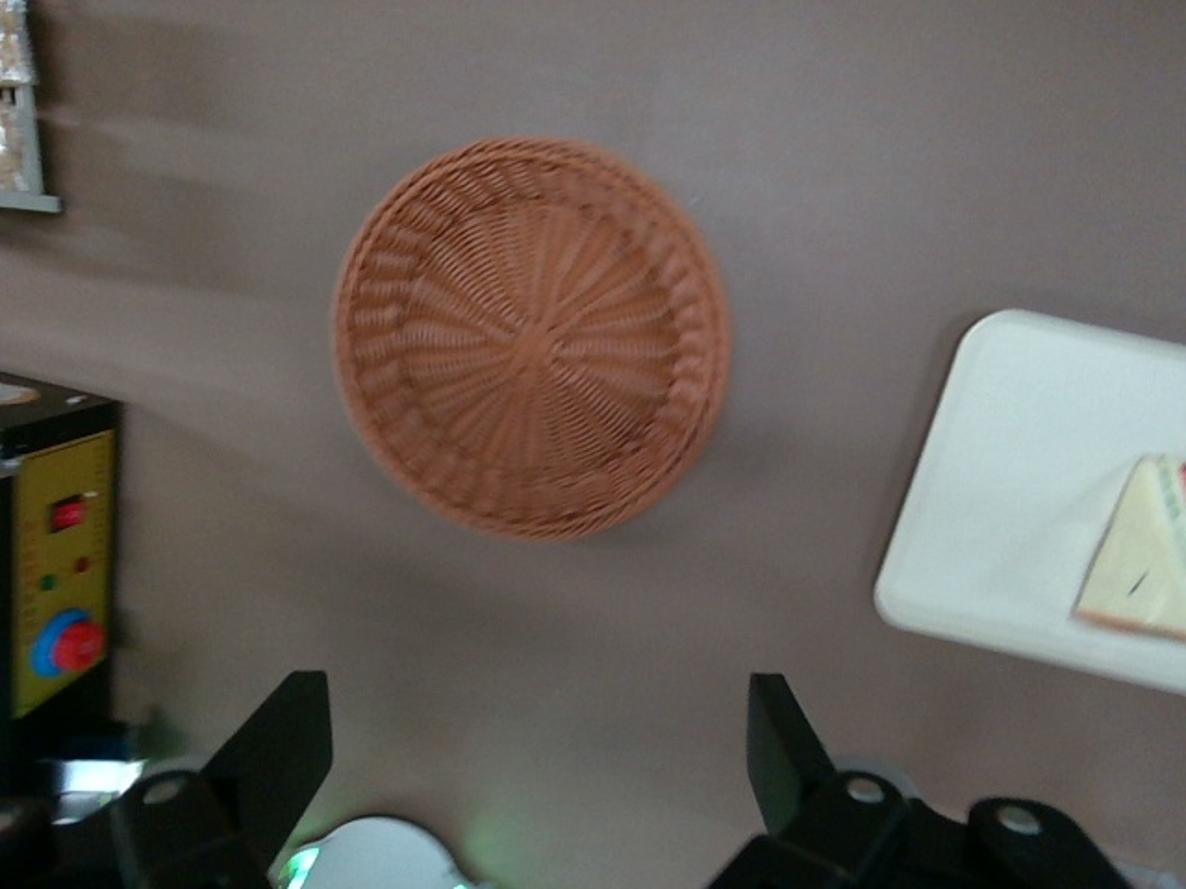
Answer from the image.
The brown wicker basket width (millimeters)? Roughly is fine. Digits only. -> 289
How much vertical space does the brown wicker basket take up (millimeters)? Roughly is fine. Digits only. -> 60
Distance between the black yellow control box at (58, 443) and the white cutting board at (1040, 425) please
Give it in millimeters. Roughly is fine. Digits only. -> 769
